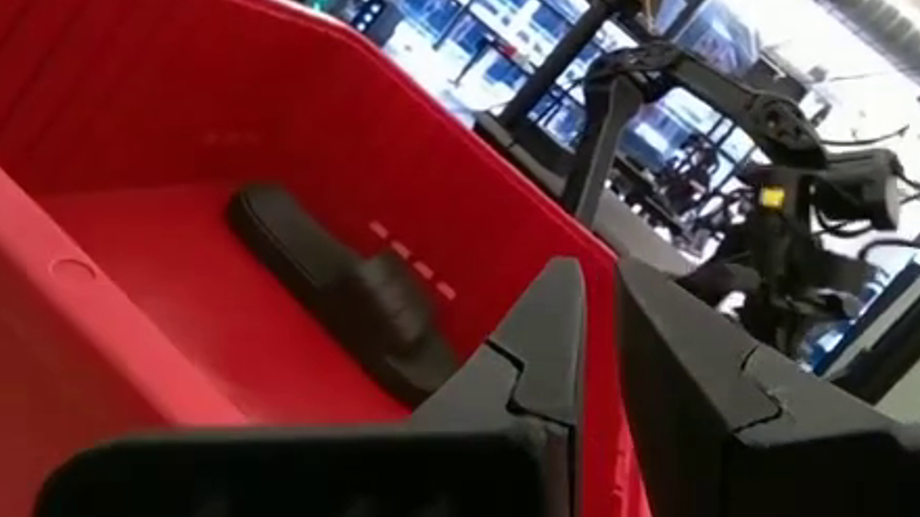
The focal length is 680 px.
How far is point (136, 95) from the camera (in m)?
0.49
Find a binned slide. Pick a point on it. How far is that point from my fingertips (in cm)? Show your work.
Where the fingertips would meet: pixel (597, 280), depth ≈ 11.0 cm
Binned slide: pixel (341, 277), depth ≈ 61.2 cm
Forward = object depth - fingertip depth = 61.2 - 11.0 = 50.2 cm
Right of the fingertips ≈ -18.4 cm
Down from the fingertips ≈ 8.5 cm
Distance = √(forward² + right² + down²) = √(50.2² + (-18.4)² + 8.5²) = 54.1 cm
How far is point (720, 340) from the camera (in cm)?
7.5
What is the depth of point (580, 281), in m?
0.09
